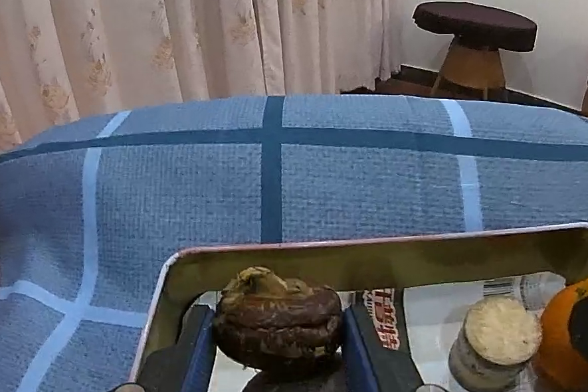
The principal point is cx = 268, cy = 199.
Camera-frame coordinates of the pale cut disc (x right, y up, z backward), in cm?
(8.6, -4.5, -13.3)
